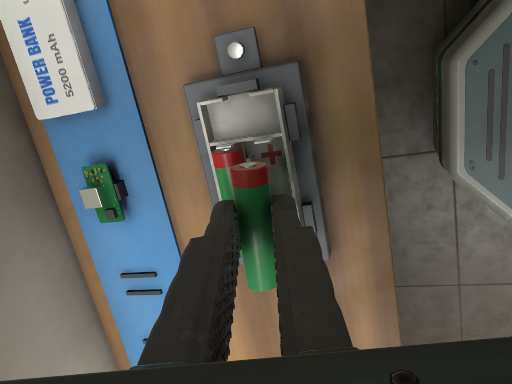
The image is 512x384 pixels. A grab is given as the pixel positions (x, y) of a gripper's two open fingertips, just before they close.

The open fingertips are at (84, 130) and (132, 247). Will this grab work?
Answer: Yes

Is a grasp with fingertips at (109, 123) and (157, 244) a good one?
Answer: No

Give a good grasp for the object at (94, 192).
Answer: [[84, 129], [128, 247]]

